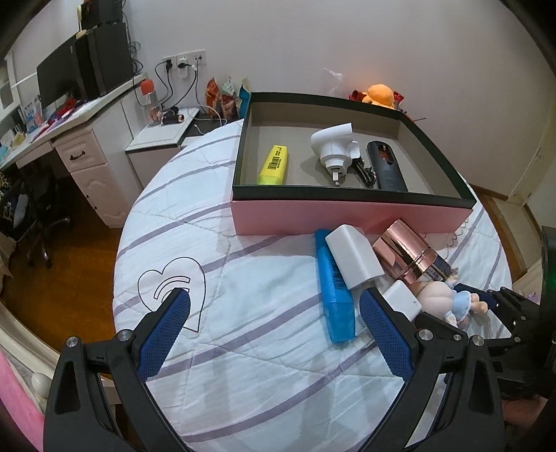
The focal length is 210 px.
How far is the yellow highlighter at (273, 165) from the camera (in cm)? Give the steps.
Real size: about 2.6 cm
Endpoints: (263, 164), (286, 167)
Size in pixels = sqrt((286 - 263)^2 + (167 - 164)^2) = 23 px
Depth = focal length * real size / size in pixels = 210 * 2.6 / 23 = 23.7 cm
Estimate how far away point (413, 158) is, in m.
0.293
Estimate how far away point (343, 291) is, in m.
0.157
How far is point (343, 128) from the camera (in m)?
0.216
